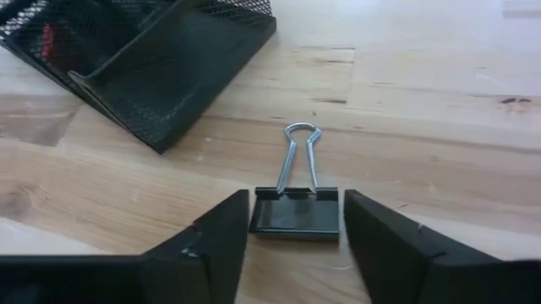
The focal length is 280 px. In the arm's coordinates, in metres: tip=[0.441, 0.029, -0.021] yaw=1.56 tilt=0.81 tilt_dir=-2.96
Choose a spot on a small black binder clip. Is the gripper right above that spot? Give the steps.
Small black binder clip: at (295, 210)
Spot straight below the gripper: (298, 199)
Gap right in the image ≈ -0.001 m
Gap up in the image ≈ -0.004 m
Image right, in the arm's axes = (cos(yaw), sin(yaw)) = (cos(1.56), sin(1.56)) = (0.011, 1.000)
Image up, in the arm's axes = (-sin(yaw), cos(yaw)) = (-1.000, 0.011)
Move = gap right * image right + gap up * image up = -0.001 * (0.011, 1.000) + (-0.004) * (-1.000, 0.011) = (0.004, -0.001) m
New position = tip + move = (0.441, 0.029) + (0.004, -0.001) = (0.445, 0.028) m
Distance to move = sqrt(0.004^2 + (-0.001)^2) = 0.004 m
Lined up (within 0.02 m)? 0.004 < 0.02, so yes
